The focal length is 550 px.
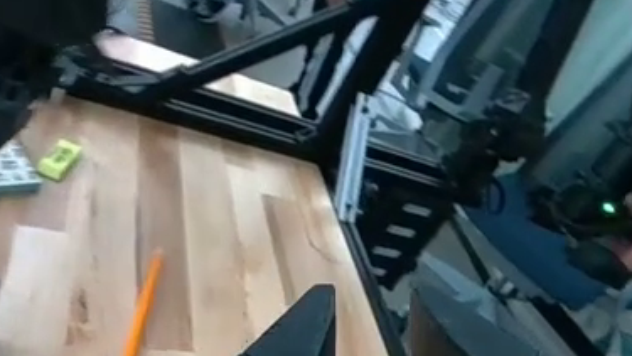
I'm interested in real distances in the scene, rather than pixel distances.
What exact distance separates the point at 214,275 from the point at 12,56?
0.23 meters

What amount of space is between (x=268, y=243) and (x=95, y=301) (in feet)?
0.61

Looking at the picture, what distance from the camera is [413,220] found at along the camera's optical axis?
2.625ft

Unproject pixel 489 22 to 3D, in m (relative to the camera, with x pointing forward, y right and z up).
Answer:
(2.493, 0.785, 0.696)

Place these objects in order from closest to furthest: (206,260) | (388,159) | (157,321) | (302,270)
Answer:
(157,321)
(206,260)
(302,270)
(388,159)

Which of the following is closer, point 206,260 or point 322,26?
point 206,260

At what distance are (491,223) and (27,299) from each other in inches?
62.94

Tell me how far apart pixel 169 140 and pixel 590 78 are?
6.140 feet

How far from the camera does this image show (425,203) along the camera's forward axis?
79.1 centimetres

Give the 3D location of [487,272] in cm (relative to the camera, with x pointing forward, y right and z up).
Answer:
(227.3, 73.0, -40.2)

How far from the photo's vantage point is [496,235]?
5.745ft

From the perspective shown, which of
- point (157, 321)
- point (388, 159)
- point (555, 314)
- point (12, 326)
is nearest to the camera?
point (12, 326)

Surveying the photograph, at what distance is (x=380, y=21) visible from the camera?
0.62m

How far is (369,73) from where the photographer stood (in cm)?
65.1

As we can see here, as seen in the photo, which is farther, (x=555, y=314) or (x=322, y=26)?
(x=555, y=314)

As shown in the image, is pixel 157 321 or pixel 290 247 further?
pixel 290 247

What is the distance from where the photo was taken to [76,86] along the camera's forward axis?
584mm

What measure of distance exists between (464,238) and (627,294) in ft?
2.32

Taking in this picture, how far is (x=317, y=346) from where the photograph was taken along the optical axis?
7.4cm

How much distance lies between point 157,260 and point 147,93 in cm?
23.4

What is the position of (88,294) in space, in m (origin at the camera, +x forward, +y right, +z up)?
(0.398, -0.166, -0.086)

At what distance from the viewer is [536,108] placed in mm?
703

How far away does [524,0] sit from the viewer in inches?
93.34
